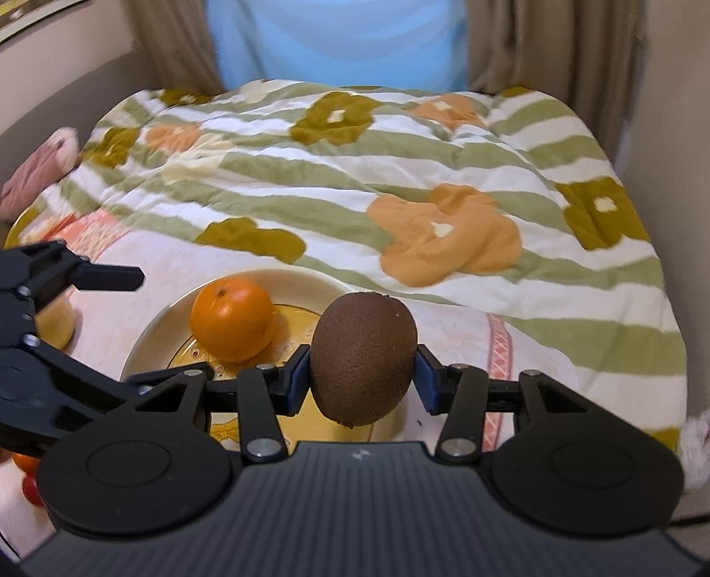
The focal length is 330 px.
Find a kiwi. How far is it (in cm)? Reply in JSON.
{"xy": [363, 347], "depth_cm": 11.9}
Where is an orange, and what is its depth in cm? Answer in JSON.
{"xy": [233, 321], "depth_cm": 19.7}
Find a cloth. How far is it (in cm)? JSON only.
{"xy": [568, 51], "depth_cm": 69.8}
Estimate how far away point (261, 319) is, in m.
0.206
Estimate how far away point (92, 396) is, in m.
0.098
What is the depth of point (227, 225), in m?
0.642
